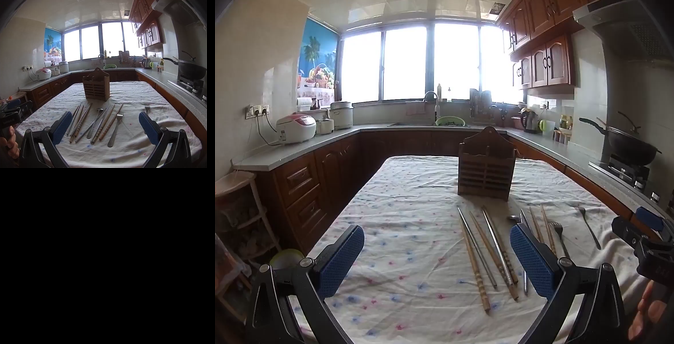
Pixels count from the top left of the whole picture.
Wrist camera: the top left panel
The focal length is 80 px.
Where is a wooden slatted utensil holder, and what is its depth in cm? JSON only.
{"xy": [96, 88], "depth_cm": 44.0}
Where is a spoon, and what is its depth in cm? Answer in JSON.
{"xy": [90, 132], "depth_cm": 23.8}
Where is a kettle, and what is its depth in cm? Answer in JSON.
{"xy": [145, 63], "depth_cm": 146.0}
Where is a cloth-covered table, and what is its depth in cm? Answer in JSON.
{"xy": [136, 93], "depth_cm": 50.9}
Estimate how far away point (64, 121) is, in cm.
8.0
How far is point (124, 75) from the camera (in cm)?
156.4
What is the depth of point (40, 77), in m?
1.100
